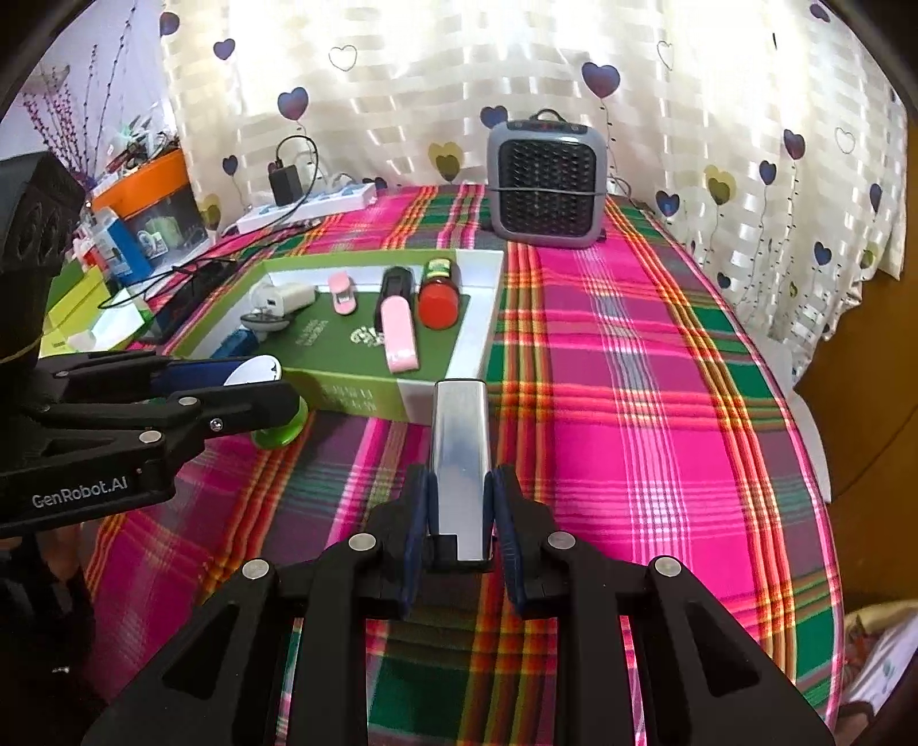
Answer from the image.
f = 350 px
Query: When shrinking the frame from the right edge only, which survives the crop longest, the black adapter or the red-lidded jar?
Result: The black adapter
Query: If a crop box centered on the red-lidded jar were slid until it was centered on the black adapter, would it slide left or right?
Result: Left
